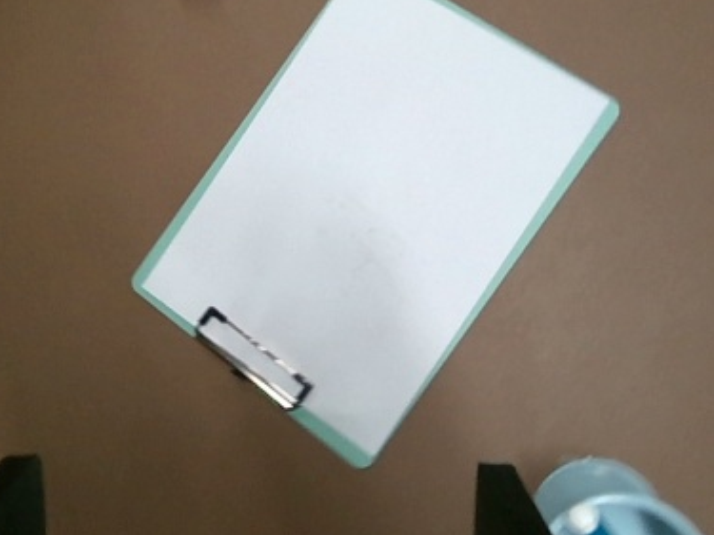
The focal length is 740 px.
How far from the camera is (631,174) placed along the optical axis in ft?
1.666

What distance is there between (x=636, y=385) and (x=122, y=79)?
17.21 inches

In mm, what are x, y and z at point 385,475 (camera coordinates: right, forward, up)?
(19, 519, -141)

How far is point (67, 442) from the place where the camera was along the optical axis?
0.553 metres

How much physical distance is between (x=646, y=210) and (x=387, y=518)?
27.3 centimetres

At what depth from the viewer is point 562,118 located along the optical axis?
514 mm

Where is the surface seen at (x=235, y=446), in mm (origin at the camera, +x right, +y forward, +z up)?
(-88, 535, -128)

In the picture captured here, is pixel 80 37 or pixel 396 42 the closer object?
pixel 396 42

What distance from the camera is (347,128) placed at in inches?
21.06

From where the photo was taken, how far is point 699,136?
1.652 feet

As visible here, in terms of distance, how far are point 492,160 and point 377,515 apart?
0.257 metres

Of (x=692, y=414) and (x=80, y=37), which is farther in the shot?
(x=80, y=37)

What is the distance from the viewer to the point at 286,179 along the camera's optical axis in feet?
1.767

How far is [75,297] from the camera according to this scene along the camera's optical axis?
1.834ft

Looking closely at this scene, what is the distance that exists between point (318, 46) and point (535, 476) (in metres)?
0.339

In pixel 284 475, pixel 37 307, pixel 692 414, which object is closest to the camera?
pixel 692 414

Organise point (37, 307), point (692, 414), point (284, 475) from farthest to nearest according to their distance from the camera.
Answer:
point (37, 307)
point (284, 475)
point (692, 414)

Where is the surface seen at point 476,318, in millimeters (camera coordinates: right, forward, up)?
(82, 516, -34)

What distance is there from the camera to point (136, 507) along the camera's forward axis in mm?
542

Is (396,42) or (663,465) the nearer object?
(663,465)

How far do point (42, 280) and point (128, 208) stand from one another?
3.52 inches

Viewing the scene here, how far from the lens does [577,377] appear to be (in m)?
0.505

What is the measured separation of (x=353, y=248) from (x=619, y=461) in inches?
8.84
